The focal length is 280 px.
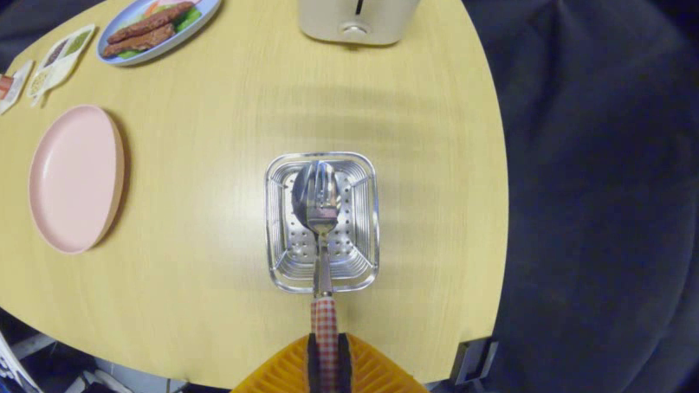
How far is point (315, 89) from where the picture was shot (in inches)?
11.63

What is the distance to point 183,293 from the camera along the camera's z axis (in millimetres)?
258

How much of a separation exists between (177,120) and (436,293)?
0.382 m

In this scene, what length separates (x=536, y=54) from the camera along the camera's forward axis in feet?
1.738

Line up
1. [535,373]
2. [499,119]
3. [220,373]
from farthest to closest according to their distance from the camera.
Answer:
[535,373] → [499,119] → [220,373]

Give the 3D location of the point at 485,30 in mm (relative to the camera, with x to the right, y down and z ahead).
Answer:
(400, -568, 595)

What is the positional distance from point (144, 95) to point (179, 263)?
0.823 ft

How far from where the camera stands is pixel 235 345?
0.261m

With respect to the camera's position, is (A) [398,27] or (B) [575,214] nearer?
(A) [398,27]

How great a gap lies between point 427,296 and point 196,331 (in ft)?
0.919

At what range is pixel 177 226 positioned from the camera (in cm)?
26.4

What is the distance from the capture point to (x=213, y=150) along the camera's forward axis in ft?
0.903

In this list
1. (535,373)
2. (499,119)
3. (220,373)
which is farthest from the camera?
(535,373)

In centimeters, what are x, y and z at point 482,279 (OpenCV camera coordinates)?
(16.7, 11.4, 30.4)

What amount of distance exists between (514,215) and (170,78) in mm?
938

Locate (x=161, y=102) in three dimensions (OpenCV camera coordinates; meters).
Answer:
(-0.228, -0.140, 0.267)

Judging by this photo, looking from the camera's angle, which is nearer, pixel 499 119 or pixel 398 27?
pixel 398 27

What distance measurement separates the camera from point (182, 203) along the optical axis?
26.6 cm

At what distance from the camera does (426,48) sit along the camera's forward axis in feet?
1.040

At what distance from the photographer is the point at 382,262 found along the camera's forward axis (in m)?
0.290

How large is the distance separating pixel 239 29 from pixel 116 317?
0.472 meters

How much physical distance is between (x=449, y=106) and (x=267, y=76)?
22.1cm
